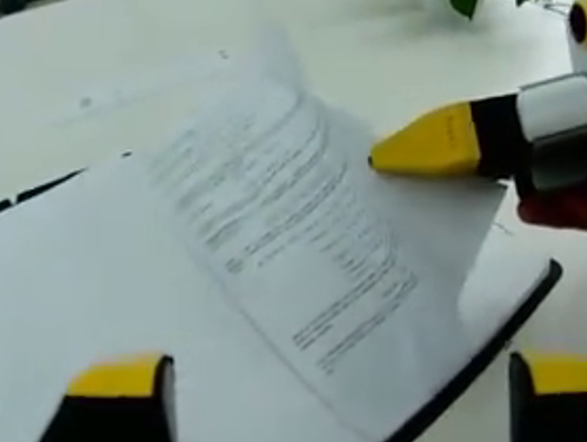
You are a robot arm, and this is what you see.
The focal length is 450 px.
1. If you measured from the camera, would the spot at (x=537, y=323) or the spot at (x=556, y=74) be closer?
The spot at (x=537, y=323).
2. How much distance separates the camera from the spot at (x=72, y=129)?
415 millimeters.
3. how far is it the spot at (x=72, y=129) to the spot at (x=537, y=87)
424 millimeters.
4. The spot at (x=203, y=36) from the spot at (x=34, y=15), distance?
466 millimeters.
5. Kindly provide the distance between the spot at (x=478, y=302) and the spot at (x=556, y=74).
517 millimeters.
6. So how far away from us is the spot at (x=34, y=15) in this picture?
752 millimeters.
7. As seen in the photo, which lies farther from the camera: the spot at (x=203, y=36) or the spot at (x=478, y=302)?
The spot at (x=203, y=36).
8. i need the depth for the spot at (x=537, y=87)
145 millimeters.
